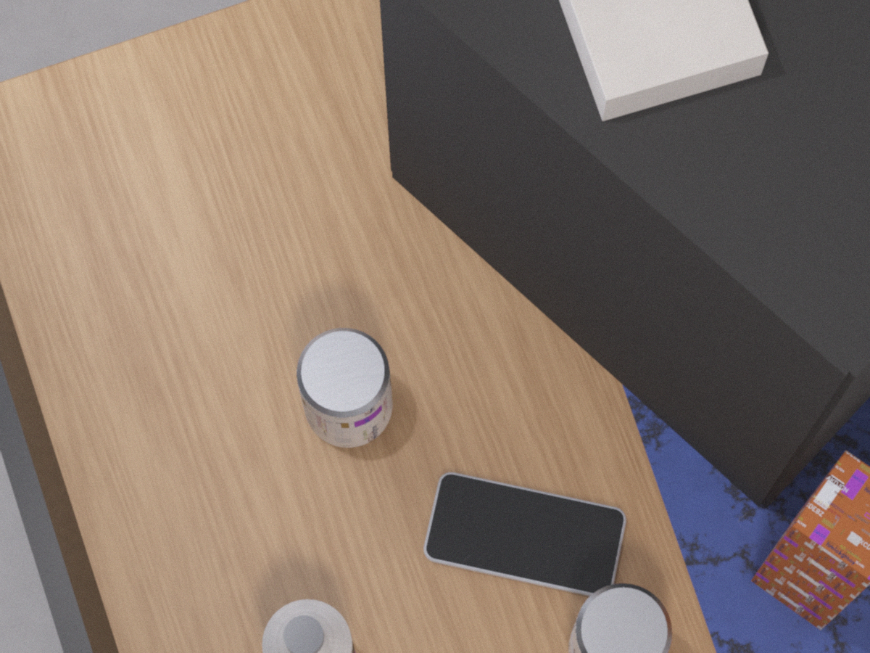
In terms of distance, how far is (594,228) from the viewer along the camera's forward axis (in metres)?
1.588

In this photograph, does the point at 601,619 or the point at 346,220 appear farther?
the point at 346,220

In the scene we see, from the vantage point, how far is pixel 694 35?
145.5cm

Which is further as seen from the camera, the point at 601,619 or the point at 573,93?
the point at 601,619

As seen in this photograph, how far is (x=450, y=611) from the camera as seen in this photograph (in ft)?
5.895

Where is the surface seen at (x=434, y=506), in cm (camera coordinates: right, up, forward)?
(0.0, -14.9, 181.3)

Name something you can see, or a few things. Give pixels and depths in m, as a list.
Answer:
- box [824,547]: 1.580 m
- phone [524,534]: 1.806 m

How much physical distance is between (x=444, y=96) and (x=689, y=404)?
0.327 meters

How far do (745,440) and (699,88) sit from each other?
1.127 ft

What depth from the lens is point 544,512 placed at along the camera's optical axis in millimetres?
1811

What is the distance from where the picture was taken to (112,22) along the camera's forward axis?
293.1cm

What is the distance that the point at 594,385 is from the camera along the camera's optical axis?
1.851 m

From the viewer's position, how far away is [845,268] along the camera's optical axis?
56.99 inches

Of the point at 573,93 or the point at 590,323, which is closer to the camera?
the point at 573,93

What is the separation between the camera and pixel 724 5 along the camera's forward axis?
1.461m

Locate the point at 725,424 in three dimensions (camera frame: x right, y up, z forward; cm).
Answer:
(22.6, -7.7, 171.3)

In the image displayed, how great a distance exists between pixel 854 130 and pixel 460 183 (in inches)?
15.29

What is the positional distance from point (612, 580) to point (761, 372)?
1.027 ft
